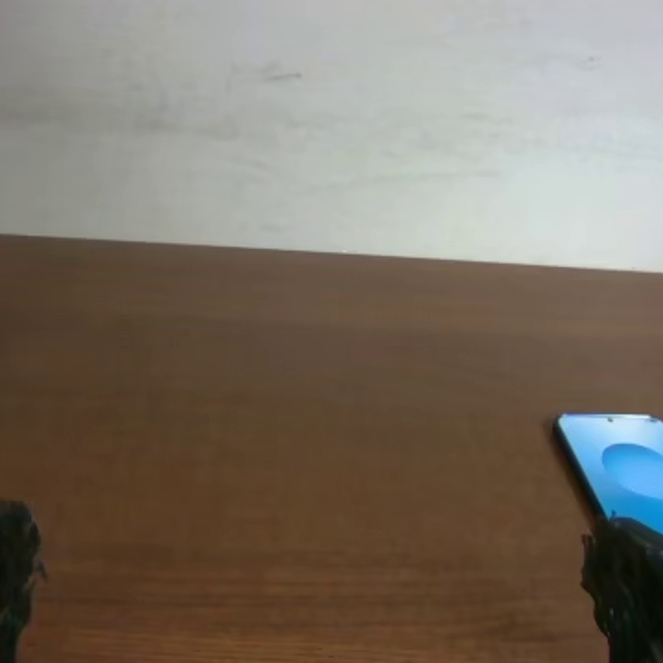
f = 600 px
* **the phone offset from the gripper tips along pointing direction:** 20.1 centimeters
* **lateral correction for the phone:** right
